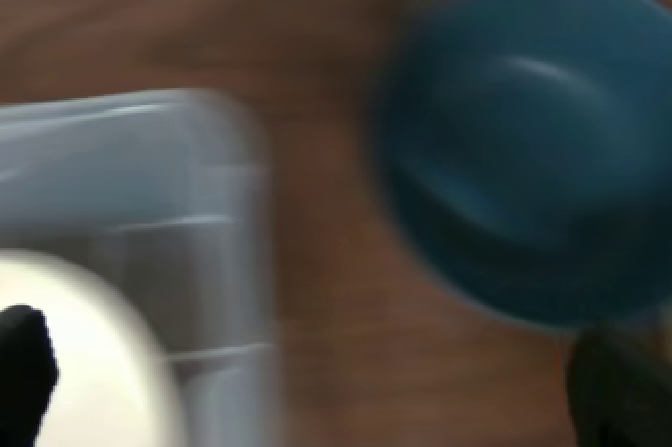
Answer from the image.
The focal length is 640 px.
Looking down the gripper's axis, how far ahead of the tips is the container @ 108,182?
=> The container @ 108,182: 23.4 centimeters.
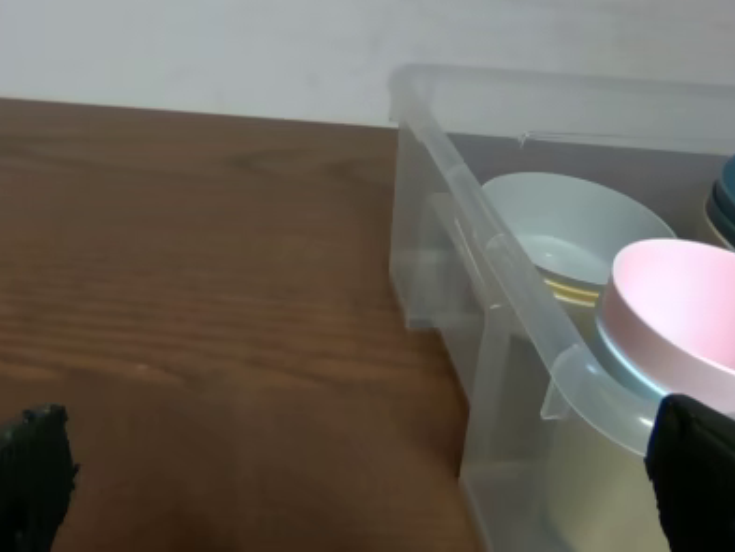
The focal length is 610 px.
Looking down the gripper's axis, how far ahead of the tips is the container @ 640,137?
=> The container @ 640,137: 32.0 centimeters.
